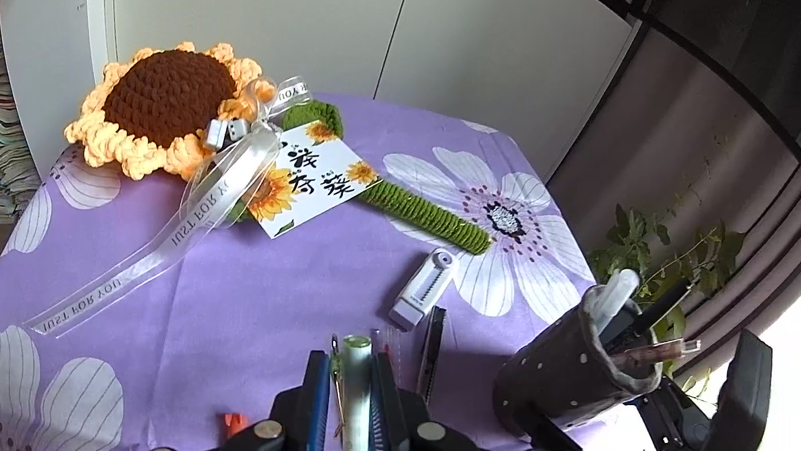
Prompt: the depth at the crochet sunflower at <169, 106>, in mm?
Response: 240 mm

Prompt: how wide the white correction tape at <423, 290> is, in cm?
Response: 2.5 cm

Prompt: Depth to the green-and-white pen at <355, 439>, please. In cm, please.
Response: 12.4 cm

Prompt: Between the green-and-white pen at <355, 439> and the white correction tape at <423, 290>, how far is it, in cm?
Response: 14.0 cm

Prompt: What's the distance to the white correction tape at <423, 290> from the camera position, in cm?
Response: 24.4 cm

